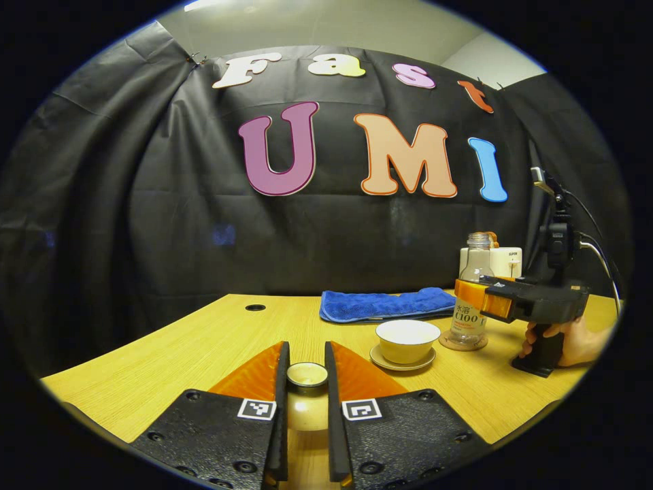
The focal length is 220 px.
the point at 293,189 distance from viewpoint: 59.3 cm
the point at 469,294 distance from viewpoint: 23.3 cm
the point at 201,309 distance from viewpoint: 46.6 cm
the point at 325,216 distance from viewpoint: 62.7 cm
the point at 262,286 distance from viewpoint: 64.2 cm
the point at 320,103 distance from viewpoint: 59.3 cm
